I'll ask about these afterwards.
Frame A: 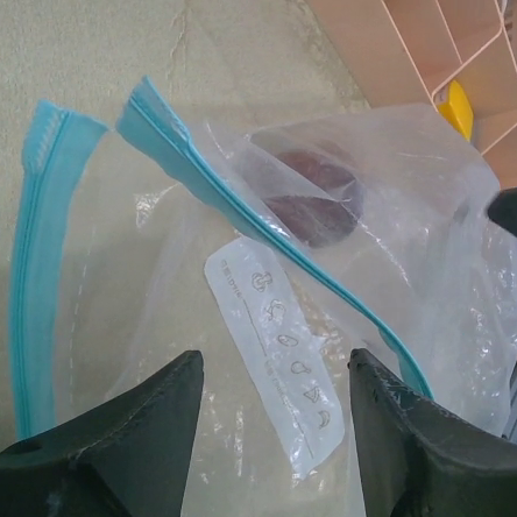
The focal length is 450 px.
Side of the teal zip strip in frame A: left.
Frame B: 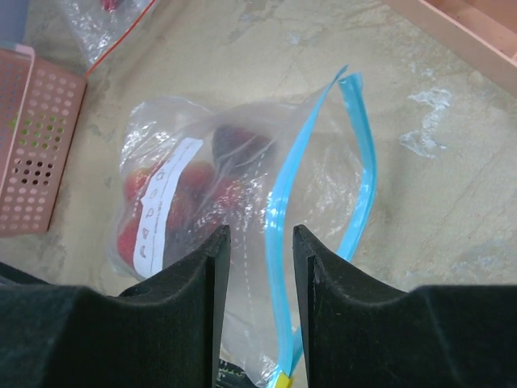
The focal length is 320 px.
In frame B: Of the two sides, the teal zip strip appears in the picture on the right.
